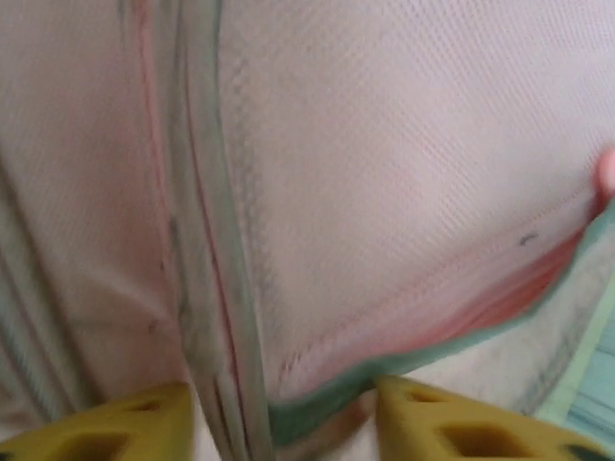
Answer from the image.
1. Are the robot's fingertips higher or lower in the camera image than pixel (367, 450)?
In the camera image, the robot's fingertips appear higher than pixel (367, 450).
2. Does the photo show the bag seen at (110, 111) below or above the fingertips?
In the photo, the bag seen at (110, 111) is above the fingertips.
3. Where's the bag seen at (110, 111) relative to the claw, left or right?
For the bag seen at (110, 111), it's left.
